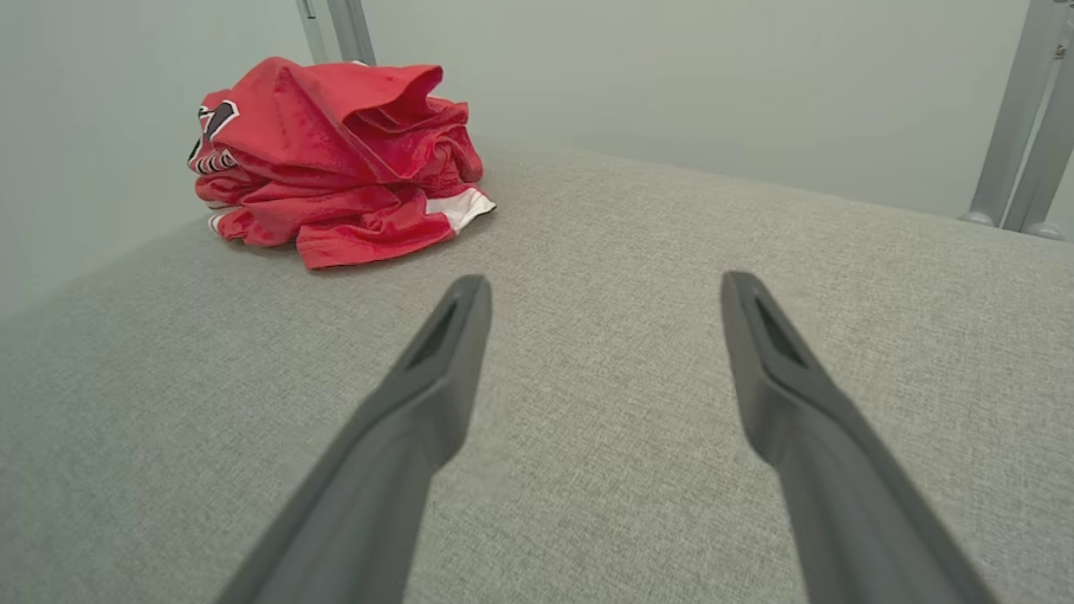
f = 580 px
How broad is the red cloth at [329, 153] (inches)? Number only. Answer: 5.1
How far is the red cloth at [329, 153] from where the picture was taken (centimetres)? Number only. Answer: 37.3
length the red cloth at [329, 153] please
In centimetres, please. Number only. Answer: 21.2
